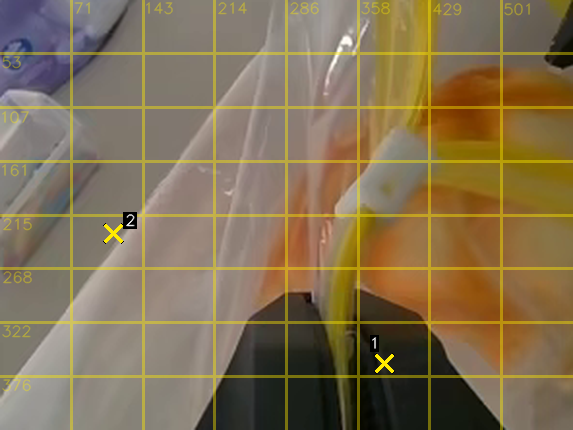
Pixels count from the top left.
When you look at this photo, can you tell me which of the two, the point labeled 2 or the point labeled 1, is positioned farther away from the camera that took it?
It would be the point labeled 2.
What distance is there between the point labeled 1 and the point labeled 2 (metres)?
Estimated: 0.291 meters.
